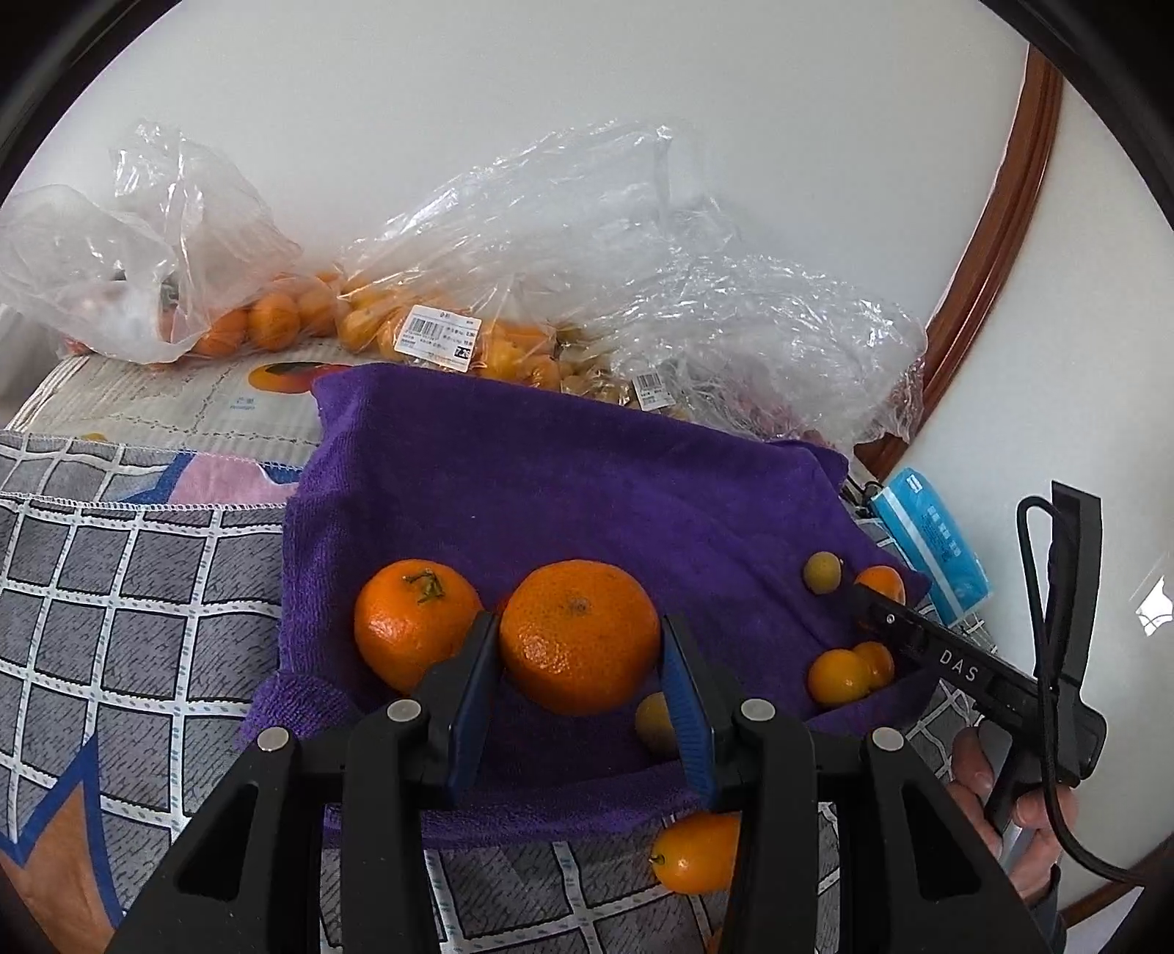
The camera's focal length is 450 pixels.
The large round orange at pixel (x=580, y=627): how wide?
(A) 3.9 cm
(B) 5.7 cm
A
Between the large round orange at pixel (x=580, y=627) and the small yellowish round fruit at pixel (x=821, y=571), which is nearer the lens?
(A) the large round orange
(B) the small yellowish round fruit
A
Say the depth of the purple towel.
(A) 10.8 cm
(B) 22.5 cm
(C) 15.6 cm
B
Please determine how far apart the small yellowish round fruit at pixel (x=821, y=571) and the purple towel at pixel (x=495, y=481) are.
(A) 9.5 cm
(B) 20.4 cm
(C) 4.4 cm
B
